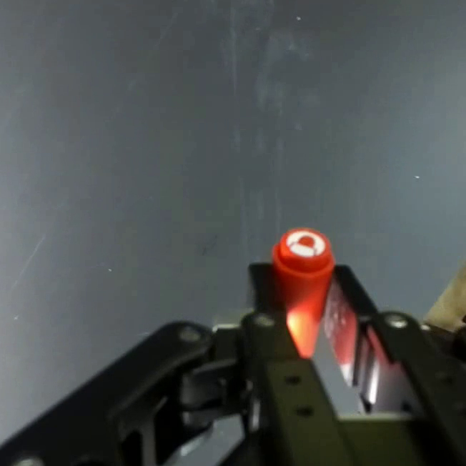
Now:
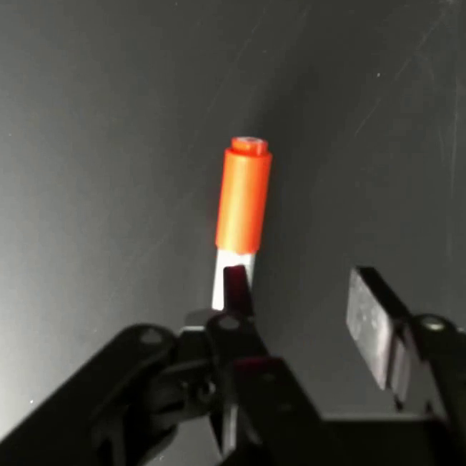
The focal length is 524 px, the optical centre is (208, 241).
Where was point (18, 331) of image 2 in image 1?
out of view
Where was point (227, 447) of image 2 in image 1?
on the gripper
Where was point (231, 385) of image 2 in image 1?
on the gripper
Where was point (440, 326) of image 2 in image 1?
on the gripper
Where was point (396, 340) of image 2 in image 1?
on the gripper
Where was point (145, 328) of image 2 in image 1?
on the gripper
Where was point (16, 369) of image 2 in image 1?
out of view
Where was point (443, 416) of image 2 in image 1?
on the gripper
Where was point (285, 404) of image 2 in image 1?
on the gripper
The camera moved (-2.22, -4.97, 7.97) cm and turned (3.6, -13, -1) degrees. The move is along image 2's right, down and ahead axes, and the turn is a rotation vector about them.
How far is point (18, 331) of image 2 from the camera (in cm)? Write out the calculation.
In image 1: out of view, so can't triangulate
Depth ≈ 25.4 cm
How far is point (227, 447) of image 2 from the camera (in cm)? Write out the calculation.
In image 1: it moves with the camera, so can't triangulate
Depth ≈ 10.6 cm
